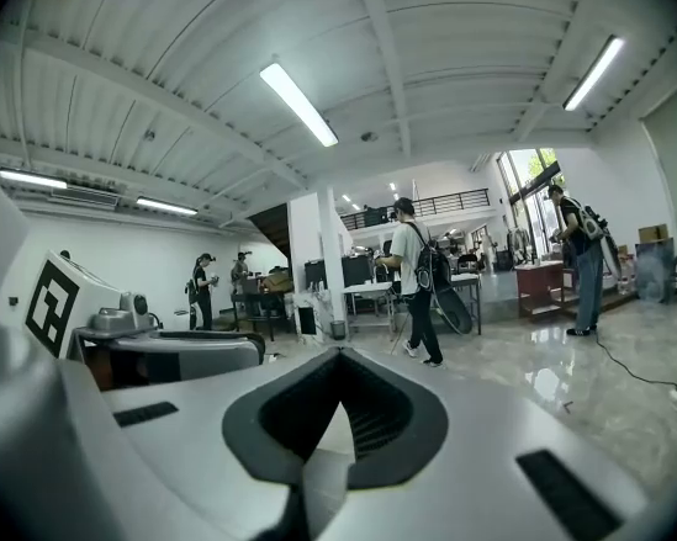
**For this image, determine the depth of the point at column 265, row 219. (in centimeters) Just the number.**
512

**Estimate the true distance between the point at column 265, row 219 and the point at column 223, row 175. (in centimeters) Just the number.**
202

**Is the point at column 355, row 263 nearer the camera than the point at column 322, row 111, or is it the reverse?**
point at column 322, row 111

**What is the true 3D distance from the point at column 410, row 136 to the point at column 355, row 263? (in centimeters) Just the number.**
264

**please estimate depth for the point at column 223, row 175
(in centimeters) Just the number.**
315

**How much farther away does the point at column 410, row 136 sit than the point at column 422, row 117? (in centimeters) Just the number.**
61

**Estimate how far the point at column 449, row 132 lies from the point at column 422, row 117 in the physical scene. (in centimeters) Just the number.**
90

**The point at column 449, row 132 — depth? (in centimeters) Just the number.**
252

